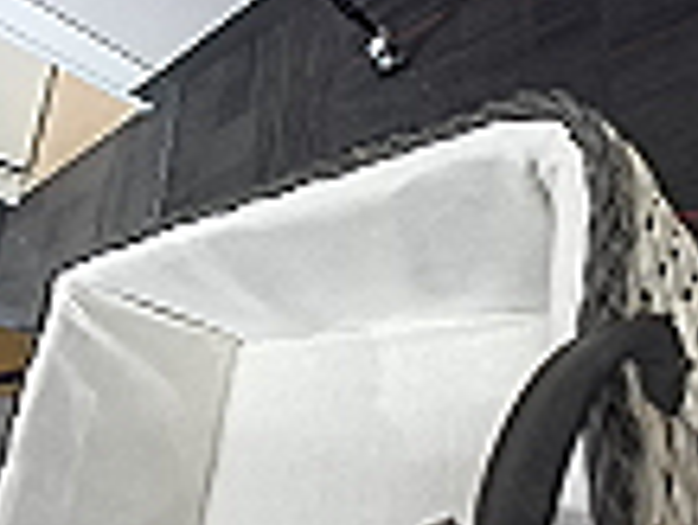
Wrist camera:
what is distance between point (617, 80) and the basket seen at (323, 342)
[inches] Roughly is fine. My estimate is 32 in.
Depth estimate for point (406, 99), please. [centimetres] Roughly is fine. Roughly 127 cm.
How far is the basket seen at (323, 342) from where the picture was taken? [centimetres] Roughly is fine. Approximately 37 cm.
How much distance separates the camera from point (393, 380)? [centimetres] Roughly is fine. I'd estimate 32 cm.
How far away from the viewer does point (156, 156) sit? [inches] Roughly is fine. 82 in from the camera.
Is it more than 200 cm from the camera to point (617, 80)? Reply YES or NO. NO.
